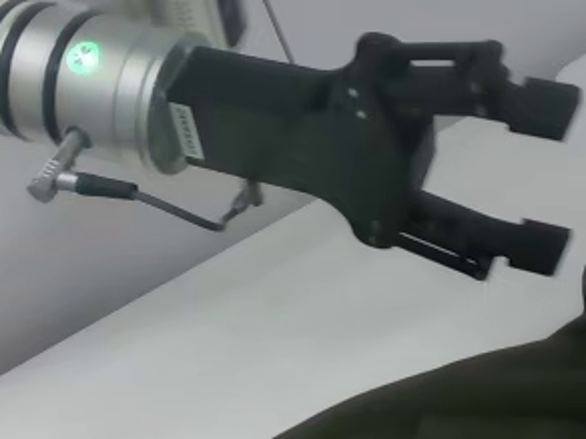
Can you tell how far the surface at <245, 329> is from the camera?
72.6 cm
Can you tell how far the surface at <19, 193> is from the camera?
80.3 cm
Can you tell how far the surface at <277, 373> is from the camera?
66.2 cm
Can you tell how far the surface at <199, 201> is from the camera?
85.5 cm
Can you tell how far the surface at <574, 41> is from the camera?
91.8 cm
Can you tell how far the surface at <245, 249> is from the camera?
83.7 cm
